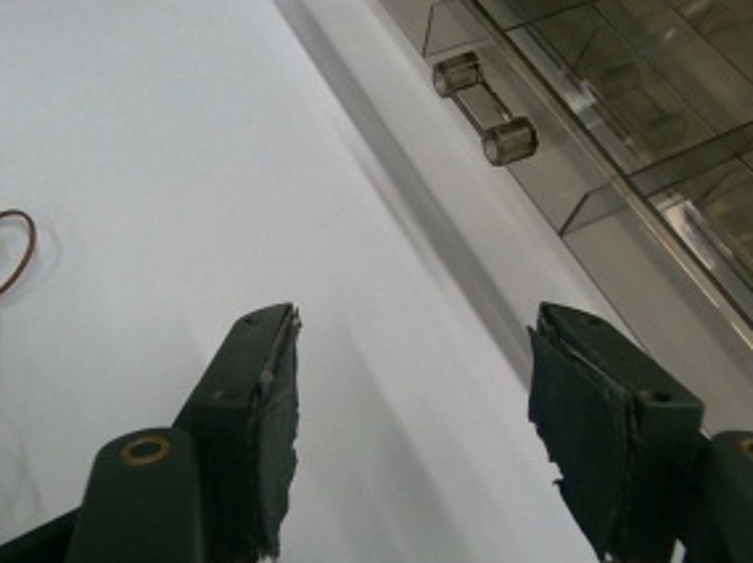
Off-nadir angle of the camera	32 deg
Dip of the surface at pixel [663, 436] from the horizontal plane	45 deg
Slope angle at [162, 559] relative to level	40 deg
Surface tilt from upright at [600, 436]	4 deg
